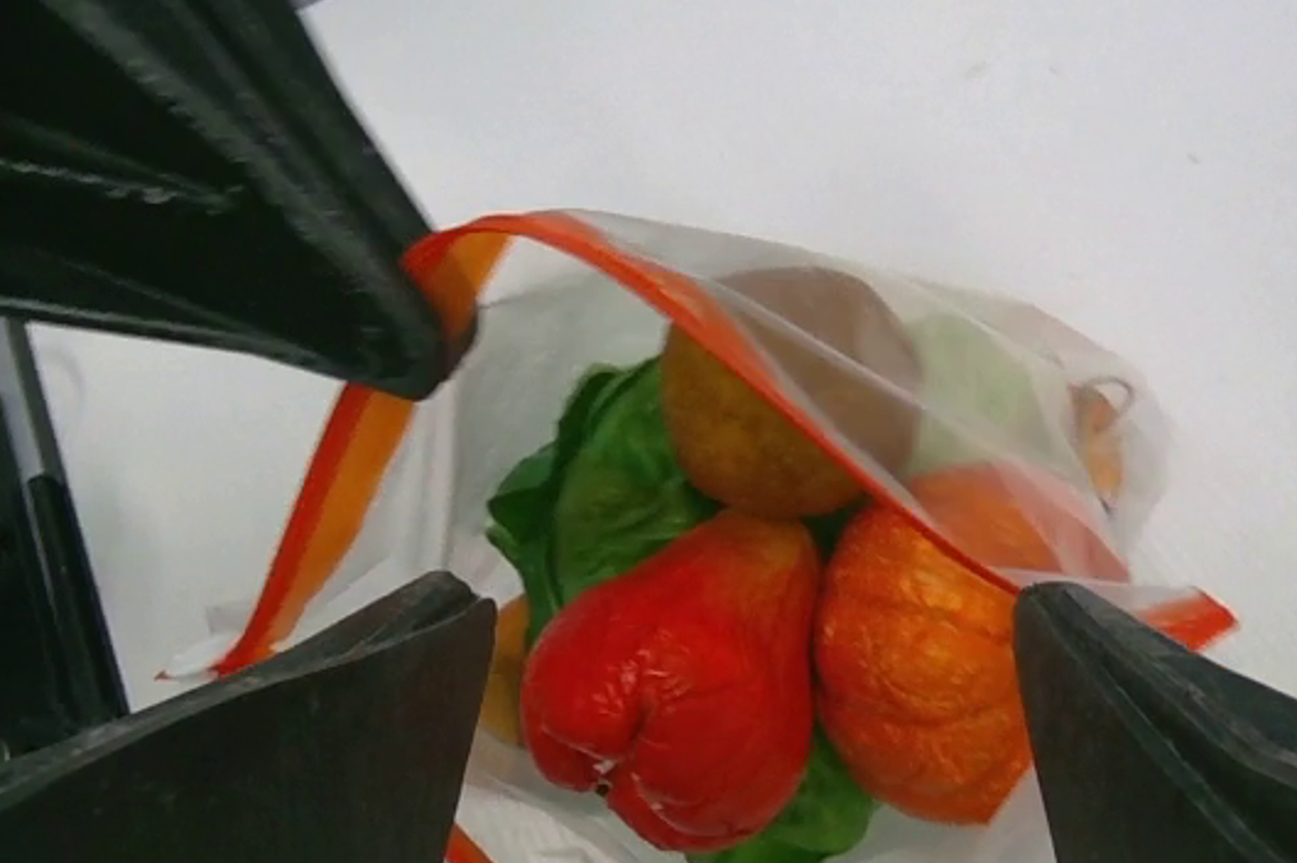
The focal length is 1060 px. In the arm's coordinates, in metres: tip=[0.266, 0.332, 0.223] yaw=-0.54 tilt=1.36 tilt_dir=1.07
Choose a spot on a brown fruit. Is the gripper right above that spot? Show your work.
Brown fruit: pixel (749, 454)
Spot straight below the gripper: (809, 718)
Error right in the image ~ -0.011 m
Error up in the image ~ 0.051 m
Image right, in the arm's axes = (cos(yaw), sin(yaw)) = (cos(-0.54), sin(-0.54)) = (0.858, -0.514)
Image up, in the arm's axes = (-sin(yaw), cos(yaw)) = (0.514, 0.858)
Move = error right * image right + error up * image up = -0.011 * (0.858, -0.514) + 0.051 * (0.514, 0.858) = (0.017, 0.049) m
Target = tip + move = (0.266, 0.332) + (0.017, 0.049) = (0.283, 0.381) m
Length of the move = sqrt(0.017**2 + 0.049**2) = 0.052 m
Lined up (within 0.02 m)? 0.052 >= 0.02, so no
